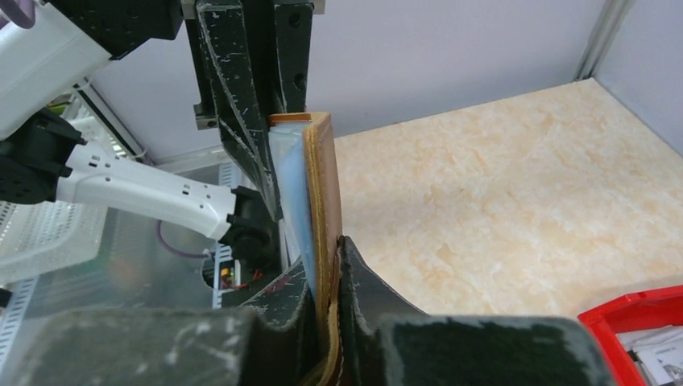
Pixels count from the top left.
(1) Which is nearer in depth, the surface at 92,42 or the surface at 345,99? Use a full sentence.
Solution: Between the surface at 92,42 and the surface at 345,99, the one closer to the camera is the surface at 92,42.
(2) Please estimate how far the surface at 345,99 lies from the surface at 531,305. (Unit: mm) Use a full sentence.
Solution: The surface at 345,99 and the surface at 531,305 sit about 523 mm from each other.
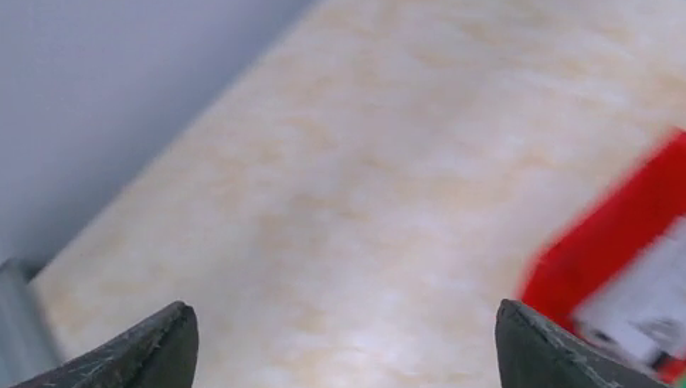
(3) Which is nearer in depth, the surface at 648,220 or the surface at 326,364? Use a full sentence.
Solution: Between the surface at 648,220 and the surface at 326,364, the one closer to the camera is the surface at 648,220.
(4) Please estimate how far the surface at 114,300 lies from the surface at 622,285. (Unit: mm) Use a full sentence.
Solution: The surface at 114,300 and the surface at 622,285 sit about 527 mm from each other.
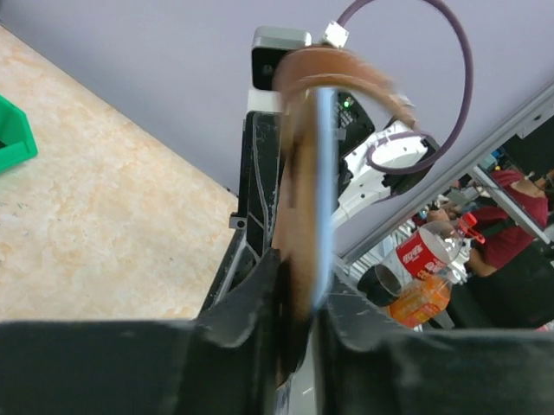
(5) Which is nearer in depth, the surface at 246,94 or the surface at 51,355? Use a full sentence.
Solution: Between the surface at 246,94 and the surface at 51,355, the one closer to the camera is the surface at 51,355.
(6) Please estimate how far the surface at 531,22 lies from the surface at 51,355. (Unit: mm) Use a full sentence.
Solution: The surface at 531,22 and the surface at 51,355 sit about 901 mm from each other.
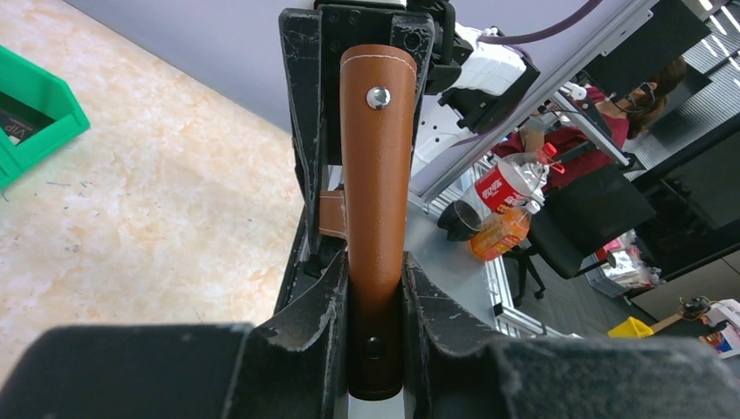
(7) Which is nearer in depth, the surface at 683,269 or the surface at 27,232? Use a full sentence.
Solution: Between the surface at 683,269 and the surface at 27,232, the one closer to the camera is the surface at 27,232.
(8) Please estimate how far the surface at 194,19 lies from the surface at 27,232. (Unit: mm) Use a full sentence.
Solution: The surface at 194,19 and the surface at 27,232 sit about 528 mm from each other.
